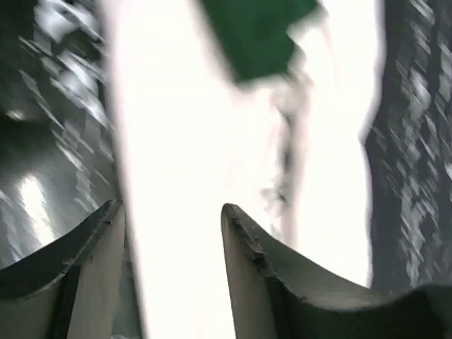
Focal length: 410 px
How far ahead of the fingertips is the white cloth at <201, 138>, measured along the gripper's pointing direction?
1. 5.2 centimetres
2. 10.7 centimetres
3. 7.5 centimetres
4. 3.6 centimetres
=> 2
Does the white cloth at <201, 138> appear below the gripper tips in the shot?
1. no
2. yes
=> 1
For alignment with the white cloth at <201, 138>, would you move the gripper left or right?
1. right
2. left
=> 1
